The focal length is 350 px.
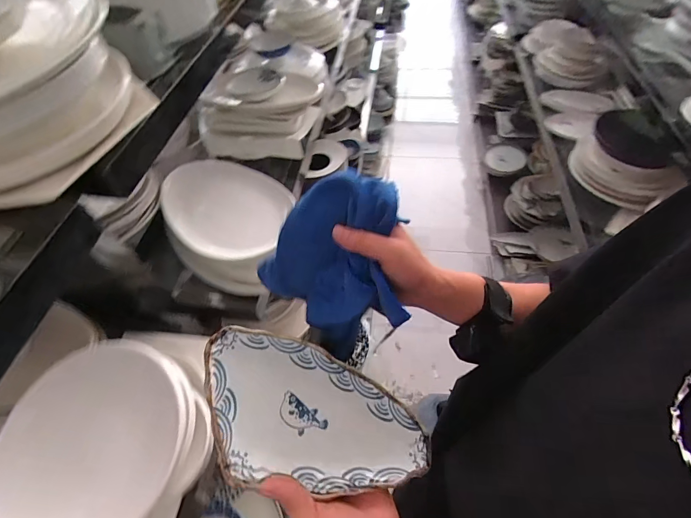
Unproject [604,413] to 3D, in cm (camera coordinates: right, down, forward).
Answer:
(16.5, 9.9, 22.3)

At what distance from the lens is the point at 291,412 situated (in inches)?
13.58

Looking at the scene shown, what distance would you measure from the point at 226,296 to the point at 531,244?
1.52 m

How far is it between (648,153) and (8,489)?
6.738 feet

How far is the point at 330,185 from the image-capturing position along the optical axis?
351 mm

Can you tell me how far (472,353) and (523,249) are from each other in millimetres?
1538

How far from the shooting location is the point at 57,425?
17.90 inches

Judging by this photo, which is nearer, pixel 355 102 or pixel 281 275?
pixel 281 275

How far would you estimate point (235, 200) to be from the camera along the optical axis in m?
0.80

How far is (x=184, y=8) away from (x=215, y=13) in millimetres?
59

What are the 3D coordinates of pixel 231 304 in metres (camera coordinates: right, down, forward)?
(-0.235, 0.094, 0.722)

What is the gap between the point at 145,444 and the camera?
458mm

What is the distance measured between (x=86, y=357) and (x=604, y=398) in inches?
23.50

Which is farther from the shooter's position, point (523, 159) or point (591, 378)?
point (523, 159)

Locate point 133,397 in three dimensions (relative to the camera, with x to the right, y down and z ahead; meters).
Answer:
(-0.294, 0.192, 0.484)

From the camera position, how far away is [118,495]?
0.42m

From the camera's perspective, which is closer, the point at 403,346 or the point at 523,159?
the point at 403,346

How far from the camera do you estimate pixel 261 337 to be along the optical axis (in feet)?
1.19

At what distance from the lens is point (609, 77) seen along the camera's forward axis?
6.096ft

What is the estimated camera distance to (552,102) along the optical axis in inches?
61.53

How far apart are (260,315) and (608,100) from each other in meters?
1.76

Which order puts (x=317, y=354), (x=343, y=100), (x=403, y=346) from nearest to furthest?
(x=317, y=354) < (x=403, y=346) < (x=343, y=100)

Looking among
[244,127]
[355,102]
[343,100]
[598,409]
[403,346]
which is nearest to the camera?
[598,409]
